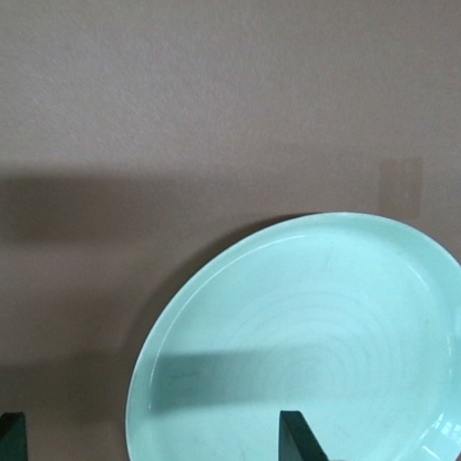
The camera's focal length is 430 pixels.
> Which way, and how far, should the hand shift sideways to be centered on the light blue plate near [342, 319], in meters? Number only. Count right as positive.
0.092
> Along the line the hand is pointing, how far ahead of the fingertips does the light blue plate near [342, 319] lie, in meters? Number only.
0.054
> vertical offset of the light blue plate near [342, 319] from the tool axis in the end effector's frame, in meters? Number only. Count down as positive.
-0.027
